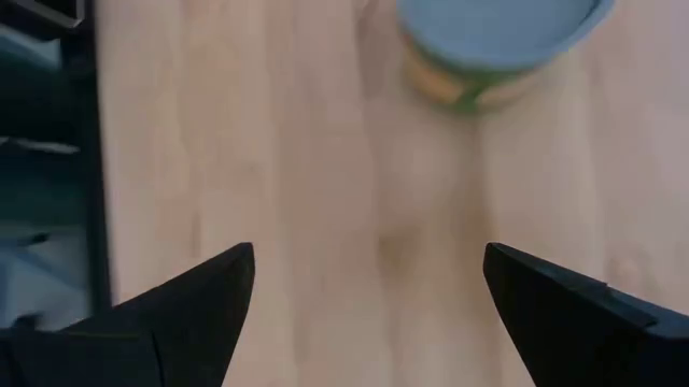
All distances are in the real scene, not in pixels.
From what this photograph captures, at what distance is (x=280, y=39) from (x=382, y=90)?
5.8 centimetres

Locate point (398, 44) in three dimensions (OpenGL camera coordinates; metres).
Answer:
(0.027, 0.069, -0.160)

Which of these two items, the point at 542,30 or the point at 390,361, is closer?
the point at 542,30

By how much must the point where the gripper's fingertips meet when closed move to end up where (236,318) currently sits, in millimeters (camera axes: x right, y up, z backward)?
(-38, -14, 17)

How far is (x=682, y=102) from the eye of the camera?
0.447ft

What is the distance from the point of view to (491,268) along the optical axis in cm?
10.4

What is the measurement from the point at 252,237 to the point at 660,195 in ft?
0.58

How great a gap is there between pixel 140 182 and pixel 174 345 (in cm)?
15.1

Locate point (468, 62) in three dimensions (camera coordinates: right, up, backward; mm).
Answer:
(36, 38, -99)

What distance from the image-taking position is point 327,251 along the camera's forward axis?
0.17m

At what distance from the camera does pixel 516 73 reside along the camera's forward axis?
0.10m

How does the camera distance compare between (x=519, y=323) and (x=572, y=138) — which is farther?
(x=572, y=138)

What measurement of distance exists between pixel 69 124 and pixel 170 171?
71 millimetres

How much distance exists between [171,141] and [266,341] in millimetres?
115

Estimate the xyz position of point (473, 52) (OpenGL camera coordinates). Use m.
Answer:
(0.037, 0.041, -0.099)

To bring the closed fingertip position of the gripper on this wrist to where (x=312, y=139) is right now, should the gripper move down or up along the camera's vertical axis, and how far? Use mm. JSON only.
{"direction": "up", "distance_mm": 46}

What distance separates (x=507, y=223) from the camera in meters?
0.15

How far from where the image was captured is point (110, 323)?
0.195 ft

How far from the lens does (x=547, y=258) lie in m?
0.15

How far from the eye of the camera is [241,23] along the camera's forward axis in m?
0.18

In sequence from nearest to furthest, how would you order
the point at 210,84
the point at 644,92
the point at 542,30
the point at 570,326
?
the point at 570,326
the point at 542,30
the point at 644,92
the point at 210,84

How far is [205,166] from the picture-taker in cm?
18.1

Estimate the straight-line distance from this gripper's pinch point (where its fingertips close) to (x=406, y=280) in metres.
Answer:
0.06

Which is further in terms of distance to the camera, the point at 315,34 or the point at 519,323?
the point at 315,34

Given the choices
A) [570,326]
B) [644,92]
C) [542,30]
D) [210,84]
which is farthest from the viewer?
[210,84]

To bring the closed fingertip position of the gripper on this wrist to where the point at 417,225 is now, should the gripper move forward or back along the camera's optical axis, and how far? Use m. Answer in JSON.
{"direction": "forward", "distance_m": 0.049}

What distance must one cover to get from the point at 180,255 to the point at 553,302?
0.555 feet
